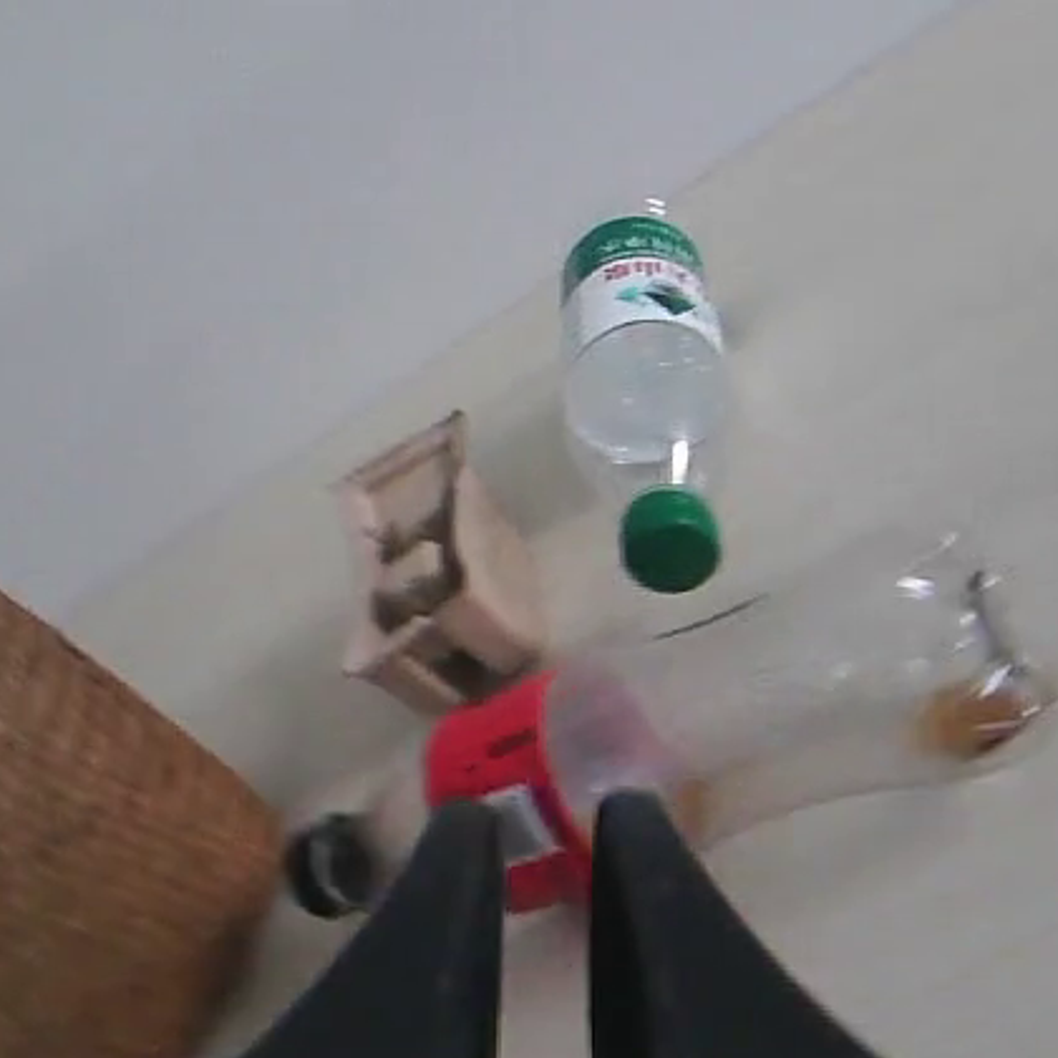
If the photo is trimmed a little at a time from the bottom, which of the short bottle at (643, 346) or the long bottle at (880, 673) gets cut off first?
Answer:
the long bottle
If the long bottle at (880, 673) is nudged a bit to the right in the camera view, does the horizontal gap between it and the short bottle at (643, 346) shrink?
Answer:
no
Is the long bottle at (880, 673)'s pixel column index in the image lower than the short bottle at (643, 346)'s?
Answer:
no
